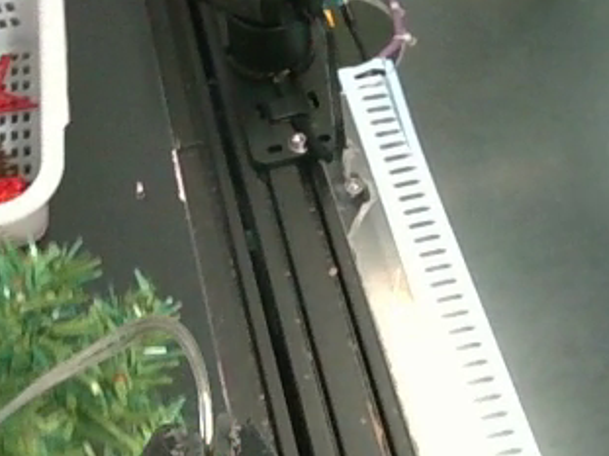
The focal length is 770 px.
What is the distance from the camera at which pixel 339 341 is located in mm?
498

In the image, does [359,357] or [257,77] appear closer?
[359,357]

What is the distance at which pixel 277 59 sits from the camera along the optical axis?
552 millimetres

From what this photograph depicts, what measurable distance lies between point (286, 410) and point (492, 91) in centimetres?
28.1

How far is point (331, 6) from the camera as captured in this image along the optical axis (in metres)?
0.623

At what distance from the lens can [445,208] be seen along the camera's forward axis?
1.772 ft

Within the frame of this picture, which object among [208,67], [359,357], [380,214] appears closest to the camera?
[359,357]

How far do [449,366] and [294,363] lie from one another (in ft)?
0.310

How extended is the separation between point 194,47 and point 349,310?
0.248 meters

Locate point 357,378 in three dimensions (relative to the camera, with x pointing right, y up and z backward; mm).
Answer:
(32, -93, -487)

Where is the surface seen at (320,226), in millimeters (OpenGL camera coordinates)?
(10, 2, -538)

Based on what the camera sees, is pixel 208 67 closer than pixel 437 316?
No

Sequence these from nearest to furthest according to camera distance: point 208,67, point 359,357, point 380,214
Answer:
point 359,357 → point 380,214 → point 208,67

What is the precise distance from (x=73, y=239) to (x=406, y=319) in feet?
0.761

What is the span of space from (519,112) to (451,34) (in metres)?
0.085

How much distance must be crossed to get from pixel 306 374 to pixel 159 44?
0.293 meters

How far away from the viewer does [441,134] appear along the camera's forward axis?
0.568 metres

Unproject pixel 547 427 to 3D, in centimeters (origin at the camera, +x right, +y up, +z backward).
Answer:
(14.1, -11.7, -47.5)

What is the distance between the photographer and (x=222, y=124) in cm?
57.3

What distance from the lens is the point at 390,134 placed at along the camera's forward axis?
1.861 feet

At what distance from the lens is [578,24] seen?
61.6cm

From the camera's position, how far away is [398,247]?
0.526m
